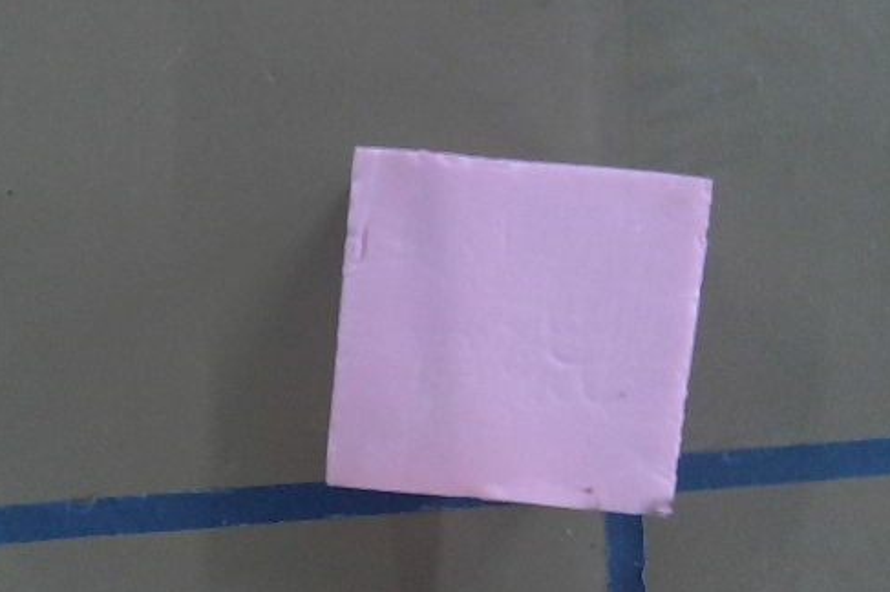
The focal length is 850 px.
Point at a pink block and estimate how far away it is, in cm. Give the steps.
Pixel: (523, 295)
Edge pixels: (341, 314), (692, 347)
Size in pixels = sqrt((692 - 341)^2 + (347 - 314)^2) = 353 px
Physical size: about 6.1 cm
Distance = focal length * physical size / size in pixels = 850 * 6.1 / 353 = 14.7 cm
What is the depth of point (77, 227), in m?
0.201
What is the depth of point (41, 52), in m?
0.197
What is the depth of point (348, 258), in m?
0.145
